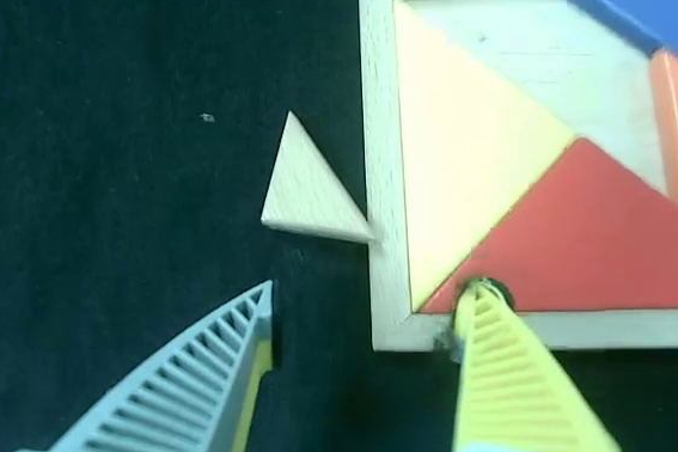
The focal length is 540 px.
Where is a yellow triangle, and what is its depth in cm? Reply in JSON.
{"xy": [460, 160], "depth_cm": 15.4}
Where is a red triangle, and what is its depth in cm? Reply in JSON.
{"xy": [581, 233], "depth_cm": 14.5}
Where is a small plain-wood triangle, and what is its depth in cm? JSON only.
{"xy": [305, 190], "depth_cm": 15.3}
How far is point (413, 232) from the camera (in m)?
0.15
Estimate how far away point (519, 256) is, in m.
0.14
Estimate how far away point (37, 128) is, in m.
0.17
